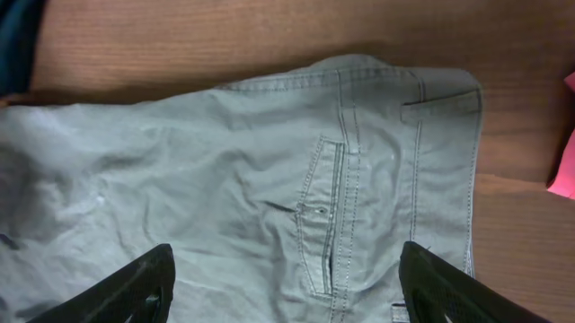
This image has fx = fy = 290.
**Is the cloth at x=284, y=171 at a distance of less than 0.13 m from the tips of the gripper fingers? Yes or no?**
No.

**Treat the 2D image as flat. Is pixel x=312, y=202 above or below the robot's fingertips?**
Above.

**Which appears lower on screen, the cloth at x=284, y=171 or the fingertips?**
The fingertips.

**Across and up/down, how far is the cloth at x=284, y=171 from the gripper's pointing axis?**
0.001 m to the left, 0.047 m down.

